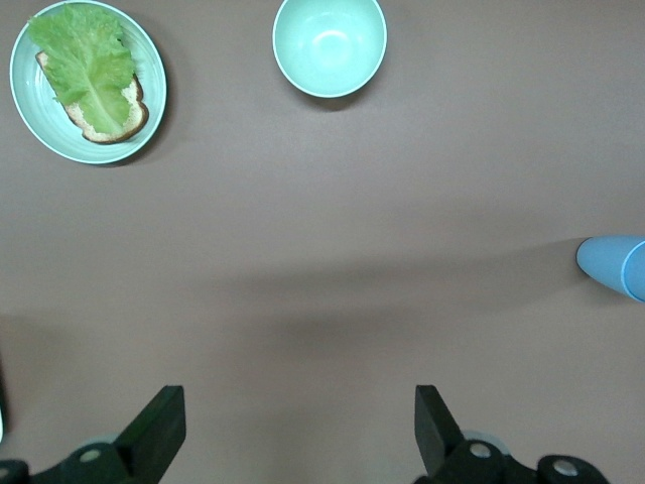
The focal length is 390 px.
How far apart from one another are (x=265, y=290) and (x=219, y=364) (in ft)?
0.448

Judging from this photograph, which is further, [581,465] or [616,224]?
[616,224]

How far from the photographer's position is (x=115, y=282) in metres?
0.569

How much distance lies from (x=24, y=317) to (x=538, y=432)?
80.0 cm

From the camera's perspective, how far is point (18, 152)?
21.30 inches

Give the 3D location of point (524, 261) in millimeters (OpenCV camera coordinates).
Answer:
(284, 22, 556)

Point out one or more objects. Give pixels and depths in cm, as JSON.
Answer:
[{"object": "brighter cup", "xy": [610, 264], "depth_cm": 47.1}]

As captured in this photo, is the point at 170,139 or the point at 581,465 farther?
the point at 170,139

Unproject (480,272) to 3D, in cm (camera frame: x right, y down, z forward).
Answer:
(22.2, 3.8, 55.9)

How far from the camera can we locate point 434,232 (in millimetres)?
551

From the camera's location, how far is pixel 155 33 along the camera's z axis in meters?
0.514

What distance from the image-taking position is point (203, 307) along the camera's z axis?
1.880 ft

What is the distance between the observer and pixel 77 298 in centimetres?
57.4

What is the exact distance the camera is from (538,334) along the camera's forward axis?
0.572m

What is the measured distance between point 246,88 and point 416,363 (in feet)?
1.512

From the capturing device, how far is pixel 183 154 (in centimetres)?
53.8

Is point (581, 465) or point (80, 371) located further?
point (80, 371)

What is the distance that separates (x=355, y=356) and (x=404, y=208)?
230 mm
